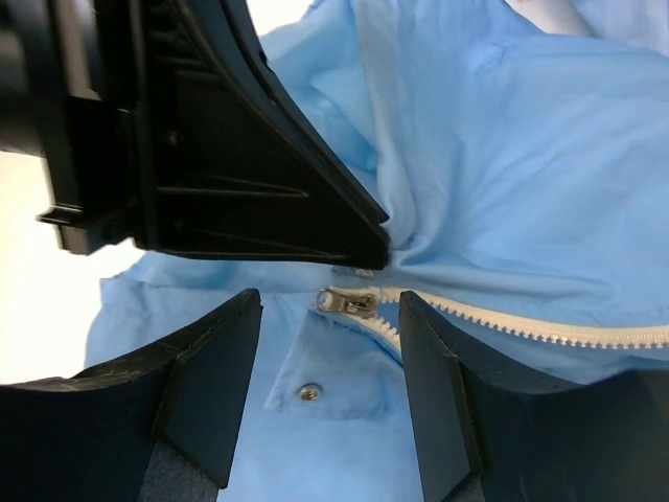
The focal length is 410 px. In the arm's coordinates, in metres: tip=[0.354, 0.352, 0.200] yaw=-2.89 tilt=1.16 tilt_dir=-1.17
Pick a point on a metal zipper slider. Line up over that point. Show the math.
Metal zipper slider: pixel (349, 302)
Going straight down, the gripper lands at: (351, 309)
Error right in the image ≈ 0.000 m
Error up in the image ≈ 0.002 m
Image right, in the arm's axes = (cos(yaw), sin(yaw)) = (cos(-2.89), sin(-2.89)) = (-0.969, -0.249)
Image up, in the arm's axes = (-sin(yaw), cos(yaw)) = (0.249, -0.969)
Move = error right × image right + error up × image up = 0.000 × (-0.969, -0.249) + 0.002 × (0.249, -0.969) = (0.000, -0.002) m
Target = tip + move = (0.354, 0.352) + (0.000, -0.002) = (0.354, 0.350) m
Distance to move = √(0.000² + (-0.002)²) = 0.002 m
Lined up before moving (within 0.02 m)? 0.002 < 0.02, so yes
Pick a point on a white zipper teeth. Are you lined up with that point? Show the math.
White zipper teeth: pixel (523, 329)
Going straight down, the gripper lands at: (351, 309)
Error right in the image ≈ 0.068 m
Error up in the image ≈ -0.009 m
Image right, in the arm's axes = (cos(yaw), sin(yaw)) = (cos(-2.89), sin(-2.89)) = (-0.969, -0.249)
Image up, in the arm's axes = (-sin(yaw), cos(yaw)) = (0.249, -0.969)
Move = error right × image right + error up × image up = 0.068 × (-0.969, -0.249) + (-0.009) × (0.249, -0.969) = (-0.068, -0.008) m
Target = tip + move = (0.354, 0.352) + (-0.068, -0.008) = (0.286, 0.344) m
Distance to move = √((-0.068)² + (-0.008)²) = 0.068 m
Lined up (within 0.02 m)? 0.068 ≥ 0.02, so no
